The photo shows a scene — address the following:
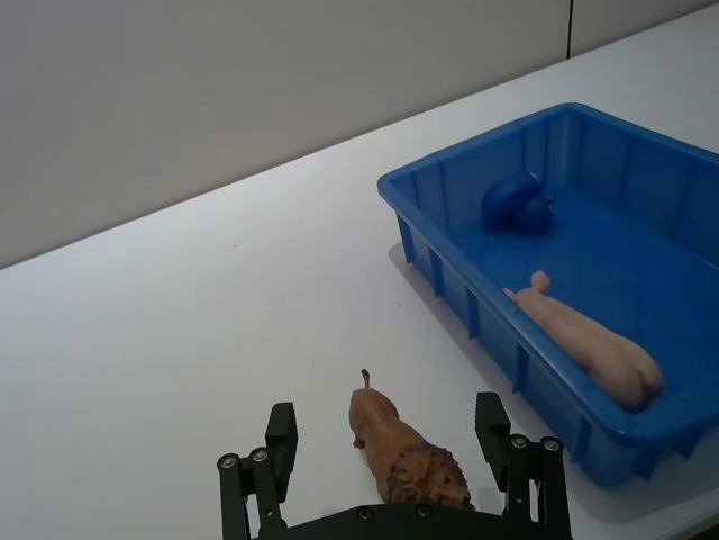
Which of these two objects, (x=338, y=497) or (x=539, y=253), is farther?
(x=539, y=253)

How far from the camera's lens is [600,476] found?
200mm

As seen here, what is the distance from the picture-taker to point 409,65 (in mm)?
544

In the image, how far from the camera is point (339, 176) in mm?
475

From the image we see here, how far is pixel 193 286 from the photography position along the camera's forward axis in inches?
14.91

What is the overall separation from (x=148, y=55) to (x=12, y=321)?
0.933ft

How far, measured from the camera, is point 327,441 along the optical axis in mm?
246

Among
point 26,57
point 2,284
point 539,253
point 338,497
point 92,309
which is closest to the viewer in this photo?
point 338,497

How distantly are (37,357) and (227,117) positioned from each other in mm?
305

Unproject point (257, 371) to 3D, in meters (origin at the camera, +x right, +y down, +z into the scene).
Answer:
(-0.068, 0.072, 0.292)

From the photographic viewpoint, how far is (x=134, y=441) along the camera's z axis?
0.27 meters

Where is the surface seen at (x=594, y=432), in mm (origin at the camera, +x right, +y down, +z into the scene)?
(99, 72, 187)

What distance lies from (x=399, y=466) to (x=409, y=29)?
19.74 inches

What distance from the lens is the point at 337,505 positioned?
21.9 centimetres

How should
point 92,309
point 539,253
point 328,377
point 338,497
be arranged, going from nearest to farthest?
point 338,497 < point 328,377 < point 539,253 < point 92,309

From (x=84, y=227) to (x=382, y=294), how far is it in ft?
1.29

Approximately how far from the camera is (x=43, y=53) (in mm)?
416

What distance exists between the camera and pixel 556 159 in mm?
362

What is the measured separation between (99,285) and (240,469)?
1.079 feet

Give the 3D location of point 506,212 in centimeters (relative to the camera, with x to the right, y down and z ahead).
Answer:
(10.8, -3.8, 32.9)

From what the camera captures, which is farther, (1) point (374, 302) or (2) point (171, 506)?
(1) point (374, 302)

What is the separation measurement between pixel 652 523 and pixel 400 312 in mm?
172

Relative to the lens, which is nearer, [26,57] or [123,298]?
[123,298]
